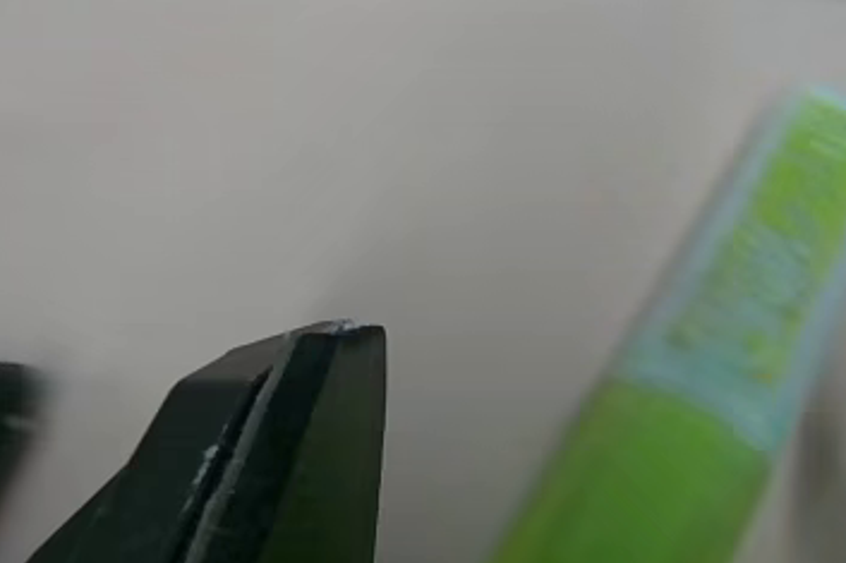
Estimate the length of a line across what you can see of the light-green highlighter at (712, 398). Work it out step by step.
Actual size ≈ 2.7 cm
Edge pixels: (619, 351), (790, 437)
Size in the image = √((790 - 619)² + (437 - 351)²) = 191 px
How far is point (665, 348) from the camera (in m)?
0.139
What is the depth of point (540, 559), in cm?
11.3
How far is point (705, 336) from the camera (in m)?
0.140
